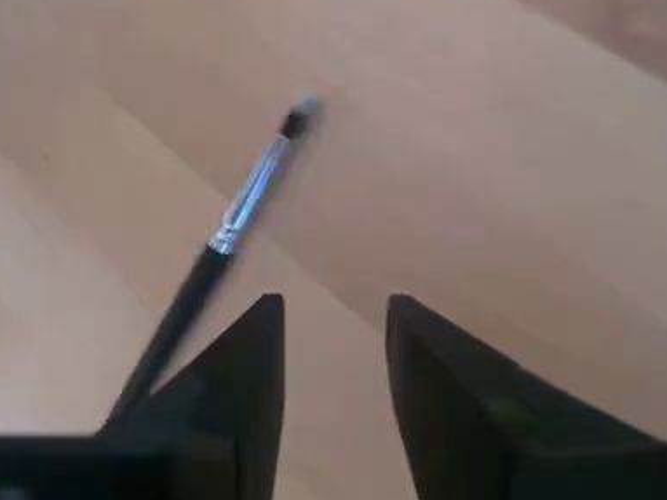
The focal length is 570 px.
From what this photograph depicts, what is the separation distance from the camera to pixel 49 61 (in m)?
0.201

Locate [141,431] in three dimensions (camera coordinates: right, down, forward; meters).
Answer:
(-0.020, 0.019, 0.058)

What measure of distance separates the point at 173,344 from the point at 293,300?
0.153 ft

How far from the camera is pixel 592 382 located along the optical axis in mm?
145

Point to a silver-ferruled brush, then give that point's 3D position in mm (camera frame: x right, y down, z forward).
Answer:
(237, 218), at (-30, -10, 176)

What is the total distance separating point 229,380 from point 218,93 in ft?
0.421

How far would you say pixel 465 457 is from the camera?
0.239 feet

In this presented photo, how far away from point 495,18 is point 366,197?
0.189 feet

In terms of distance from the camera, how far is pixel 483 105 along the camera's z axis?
15.1 centimetres

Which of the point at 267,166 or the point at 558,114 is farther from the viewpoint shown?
the point at 267,166

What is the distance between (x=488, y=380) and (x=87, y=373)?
0.169 metres

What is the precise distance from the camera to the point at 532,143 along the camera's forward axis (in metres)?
0.148

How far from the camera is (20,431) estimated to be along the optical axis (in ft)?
0.699

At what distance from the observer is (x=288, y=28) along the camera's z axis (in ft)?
0.552

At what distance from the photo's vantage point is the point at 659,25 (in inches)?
5.40

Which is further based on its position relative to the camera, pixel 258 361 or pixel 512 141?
pixel 512 141

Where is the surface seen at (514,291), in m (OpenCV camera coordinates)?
(0.046, 0.011, 0.151)

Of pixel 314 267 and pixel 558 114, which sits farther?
pixel 314 267
